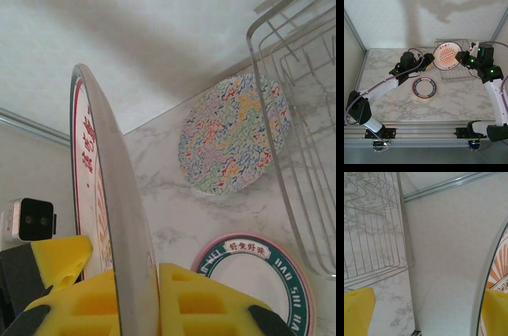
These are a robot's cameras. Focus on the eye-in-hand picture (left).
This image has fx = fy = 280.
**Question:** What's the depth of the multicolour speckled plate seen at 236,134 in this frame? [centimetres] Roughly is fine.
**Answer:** 54 centimetres

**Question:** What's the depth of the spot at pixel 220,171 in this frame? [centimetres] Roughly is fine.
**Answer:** 54 centimetres

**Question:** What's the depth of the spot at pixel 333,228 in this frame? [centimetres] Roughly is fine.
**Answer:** 39 centimetres

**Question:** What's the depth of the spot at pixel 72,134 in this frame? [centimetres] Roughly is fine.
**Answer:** 17 centimetres

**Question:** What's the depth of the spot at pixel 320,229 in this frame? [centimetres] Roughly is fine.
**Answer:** 41 centimetres

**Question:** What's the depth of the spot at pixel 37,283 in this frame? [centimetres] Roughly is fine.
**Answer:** 17 centimetres

